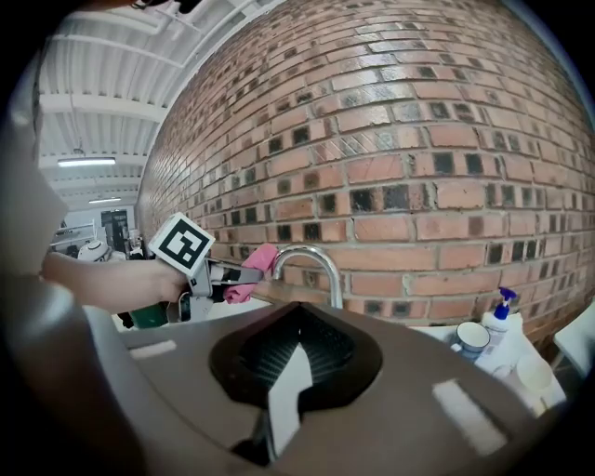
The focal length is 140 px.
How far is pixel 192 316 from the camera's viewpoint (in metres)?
0.167

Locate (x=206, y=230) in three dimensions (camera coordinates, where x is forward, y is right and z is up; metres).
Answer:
(0.566, -0.419, 0.021)

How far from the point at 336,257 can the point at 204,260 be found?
25.7cm

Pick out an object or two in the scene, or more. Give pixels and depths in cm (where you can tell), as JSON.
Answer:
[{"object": "spout", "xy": [334, 281], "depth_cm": 24.0}, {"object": "cloth", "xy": [251, 265]}]

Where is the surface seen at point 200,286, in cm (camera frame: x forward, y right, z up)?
(16.5, -13.9, -7.3)

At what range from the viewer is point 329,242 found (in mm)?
314

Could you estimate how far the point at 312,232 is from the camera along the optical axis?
330 mm

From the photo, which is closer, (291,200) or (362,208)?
(362,208)

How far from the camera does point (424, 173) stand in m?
0.201

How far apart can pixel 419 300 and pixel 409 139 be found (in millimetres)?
334

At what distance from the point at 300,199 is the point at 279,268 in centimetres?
16.8

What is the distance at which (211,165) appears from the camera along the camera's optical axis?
492 mm

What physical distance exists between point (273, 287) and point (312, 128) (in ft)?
1.486

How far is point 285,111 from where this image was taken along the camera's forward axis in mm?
309

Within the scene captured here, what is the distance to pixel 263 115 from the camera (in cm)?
34.4

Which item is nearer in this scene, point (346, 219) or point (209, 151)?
point (346, 219)

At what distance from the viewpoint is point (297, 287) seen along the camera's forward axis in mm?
374

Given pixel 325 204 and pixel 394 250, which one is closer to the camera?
pixel 394 250
